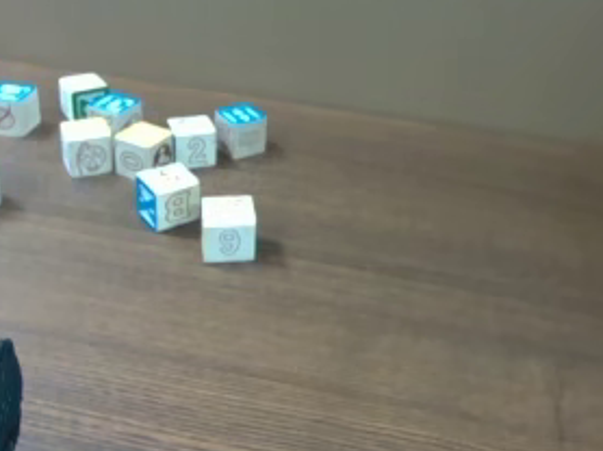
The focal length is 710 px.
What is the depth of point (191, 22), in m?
0.633
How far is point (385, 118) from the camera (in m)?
0.633
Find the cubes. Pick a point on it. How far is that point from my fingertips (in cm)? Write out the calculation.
Where the fingertips would meet: at (358, 389), depth ≈ 9.5 cm
Cubes: at (168, 196), depth ≈ 43.0 cm
Forward = object depth − fingertip depth = 43.0 − 9.5 = 33.5 cm
Right of the fingertips ≈ -11.7 cm
Down from the fingertips ≈ 0.5 cm
Straight-line distance = √(forward² + right² + down²) = √(33.5² + (-11.7)² + 0.5²) = 35.5 cm
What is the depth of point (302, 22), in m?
0.620
